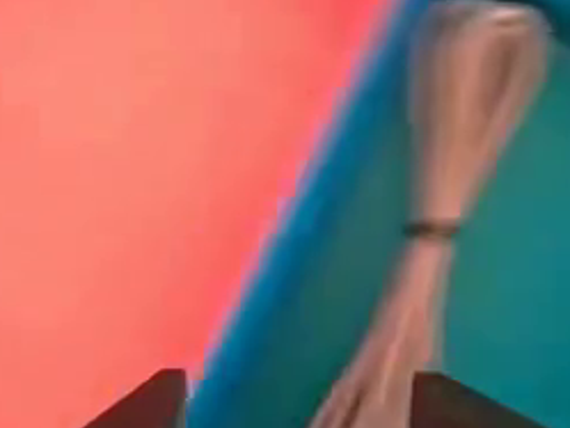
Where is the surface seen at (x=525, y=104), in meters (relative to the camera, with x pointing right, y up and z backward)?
(0.075, 0.034, -0.240)

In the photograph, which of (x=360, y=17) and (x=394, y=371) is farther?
(x=360, y=17)

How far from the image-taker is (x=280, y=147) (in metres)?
0.244

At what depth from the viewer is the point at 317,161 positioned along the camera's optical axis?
0.199 m

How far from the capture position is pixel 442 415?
92 mm

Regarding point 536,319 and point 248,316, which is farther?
point 536,319

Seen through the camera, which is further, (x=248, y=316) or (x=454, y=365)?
(x=454, y=365)

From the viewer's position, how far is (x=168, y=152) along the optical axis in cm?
24.5

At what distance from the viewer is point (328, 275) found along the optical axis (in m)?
0.234

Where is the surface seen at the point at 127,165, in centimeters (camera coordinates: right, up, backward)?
(-5.3, 1.6, -24.4)

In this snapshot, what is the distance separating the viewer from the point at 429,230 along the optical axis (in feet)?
0.757

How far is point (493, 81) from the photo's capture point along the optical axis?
0.230 metres

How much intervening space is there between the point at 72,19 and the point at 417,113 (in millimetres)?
119

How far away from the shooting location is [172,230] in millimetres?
242

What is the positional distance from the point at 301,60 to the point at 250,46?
0.056ft

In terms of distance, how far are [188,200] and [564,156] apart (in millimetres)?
119

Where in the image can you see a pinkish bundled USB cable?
[417, 303]

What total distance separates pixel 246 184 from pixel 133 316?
5.7 centimetres
